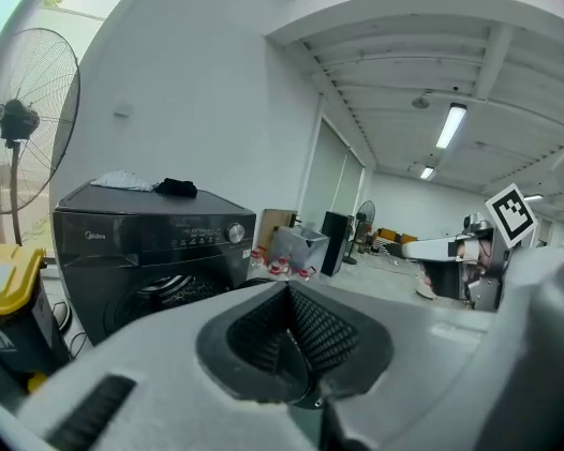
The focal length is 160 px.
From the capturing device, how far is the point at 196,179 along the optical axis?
1.094 m

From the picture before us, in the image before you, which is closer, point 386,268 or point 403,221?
point 386,268

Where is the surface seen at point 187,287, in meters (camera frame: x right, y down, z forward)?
(-0.290, 0.198, 0.450)

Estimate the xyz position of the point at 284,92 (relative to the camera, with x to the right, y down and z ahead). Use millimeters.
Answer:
(27, -1406, 1374)

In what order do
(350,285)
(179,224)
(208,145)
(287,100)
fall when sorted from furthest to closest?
(350,285)
(287,100)
(208,145)
(179,224)

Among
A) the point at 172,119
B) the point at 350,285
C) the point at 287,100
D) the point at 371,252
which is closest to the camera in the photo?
the point at 172,119

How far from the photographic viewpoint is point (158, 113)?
719 millimetres

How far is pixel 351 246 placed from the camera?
153.69 inches

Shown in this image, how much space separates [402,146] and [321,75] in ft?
8.551

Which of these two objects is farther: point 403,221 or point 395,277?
point 403,221

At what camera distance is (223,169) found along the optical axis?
1231 millimetres

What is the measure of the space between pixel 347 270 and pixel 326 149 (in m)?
2.326

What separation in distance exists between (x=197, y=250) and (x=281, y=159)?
4.913ft

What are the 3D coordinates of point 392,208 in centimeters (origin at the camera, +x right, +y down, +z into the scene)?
(372.9, -49.6, 478.0)

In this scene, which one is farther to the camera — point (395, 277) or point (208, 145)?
point (395, 277)

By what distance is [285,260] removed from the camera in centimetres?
156.2

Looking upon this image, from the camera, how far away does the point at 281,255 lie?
182.0 cm

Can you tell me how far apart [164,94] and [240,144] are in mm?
701

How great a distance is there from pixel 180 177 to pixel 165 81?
2.175 ft

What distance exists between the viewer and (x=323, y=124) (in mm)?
2304

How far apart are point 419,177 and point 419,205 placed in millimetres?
901

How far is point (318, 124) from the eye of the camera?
76.30 inches

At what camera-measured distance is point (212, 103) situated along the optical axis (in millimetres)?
943
